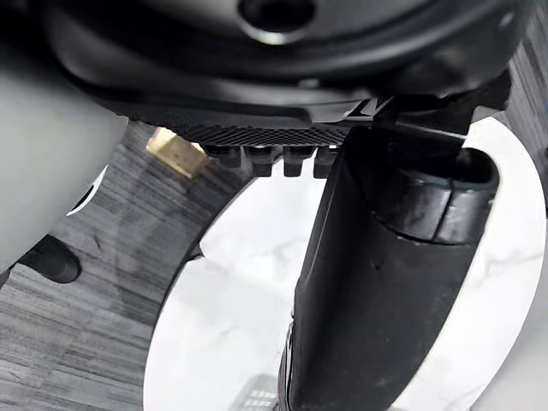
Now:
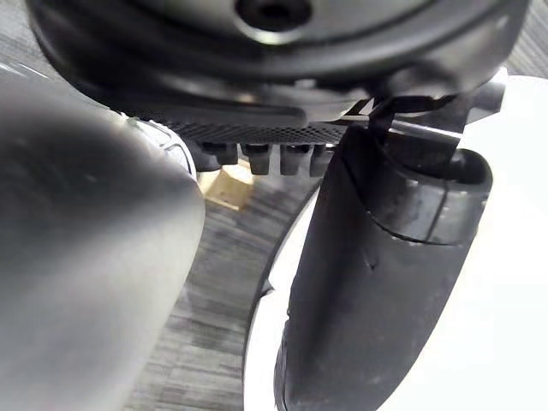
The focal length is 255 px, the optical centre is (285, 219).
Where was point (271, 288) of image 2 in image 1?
[200, 254]
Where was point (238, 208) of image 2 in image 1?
[191, 176]
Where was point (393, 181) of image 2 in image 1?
on the gripper
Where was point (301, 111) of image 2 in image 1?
on the gripper
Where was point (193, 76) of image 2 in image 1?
on the gripper
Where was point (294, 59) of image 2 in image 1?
moved
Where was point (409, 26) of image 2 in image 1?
on the gripper
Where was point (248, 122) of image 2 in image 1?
on the gripper
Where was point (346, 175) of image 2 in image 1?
on the gripper
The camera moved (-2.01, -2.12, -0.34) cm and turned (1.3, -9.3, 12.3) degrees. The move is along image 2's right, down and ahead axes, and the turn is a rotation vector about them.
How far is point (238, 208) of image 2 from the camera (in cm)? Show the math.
Match in image 1: (191, 176)
Lens distortion: small
With the camera's turn undone = (191, 176) rotated by (-1.3, 9.3, -12.3) degrees = (230, 199)
Disparity in y = 199 - 208 = -9 px, too small to triangulate
Depth by eye ≈ 63.2 cm
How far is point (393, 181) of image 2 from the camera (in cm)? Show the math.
Match in image 1: it moves with the camera, so can't triangulate
Depth by eye ≈ 4.5 cm
